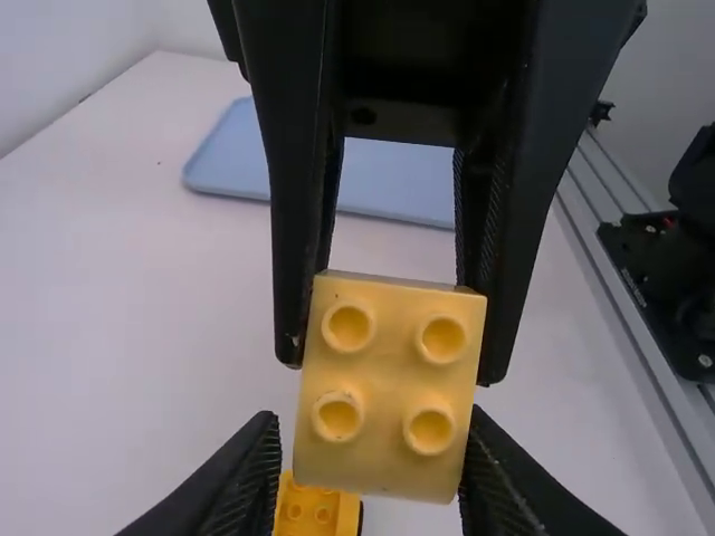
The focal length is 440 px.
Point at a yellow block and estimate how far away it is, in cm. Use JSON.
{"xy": [391, 360], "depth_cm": 7.8}
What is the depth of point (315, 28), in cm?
7.3
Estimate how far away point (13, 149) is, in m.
0.53
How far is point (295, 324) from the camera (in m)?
0.08
